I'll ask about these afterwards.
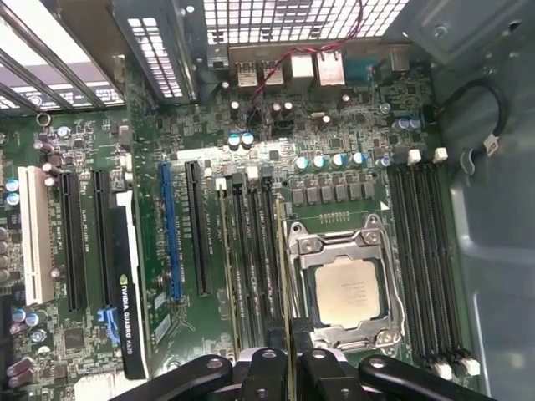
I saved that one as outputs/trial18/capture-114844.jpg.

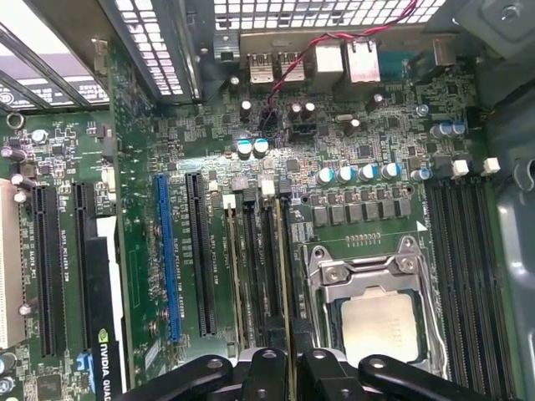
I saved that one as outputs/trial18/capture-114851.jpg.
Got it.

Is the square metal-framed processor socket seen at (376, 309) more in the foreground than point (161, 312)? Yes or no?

No

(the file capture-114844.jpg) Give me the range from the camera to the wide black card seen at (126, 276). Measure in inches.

6.0 inches

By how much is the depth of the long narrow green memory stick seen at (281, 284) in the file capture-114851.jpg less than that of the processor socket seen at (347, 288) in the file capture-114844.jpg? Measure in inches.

1.6 inches

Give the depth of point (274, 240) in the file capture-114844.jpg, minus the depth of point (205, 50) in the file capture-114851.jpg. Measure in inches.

2.3 inches

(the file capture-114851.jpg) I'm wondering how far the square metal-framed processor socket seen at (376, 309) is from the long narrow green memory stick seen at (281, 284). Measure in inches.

2.2 inches

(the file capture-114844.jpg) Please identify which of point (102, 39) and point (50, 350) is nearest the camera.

Point (102, 39)

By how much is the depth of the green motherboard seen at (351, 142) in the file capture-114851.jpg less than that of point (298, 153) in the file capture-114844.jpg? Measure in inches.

1.4 inches

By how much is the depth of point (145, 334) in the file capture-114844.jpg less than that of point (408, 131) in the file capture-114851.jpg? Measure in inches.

2.1 inches

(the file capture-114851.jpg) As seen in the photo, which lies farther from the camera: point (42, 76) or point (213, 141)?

Point (213, 141)

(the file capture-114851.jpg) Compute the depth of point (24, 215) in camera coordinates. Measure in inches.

7.0 inches

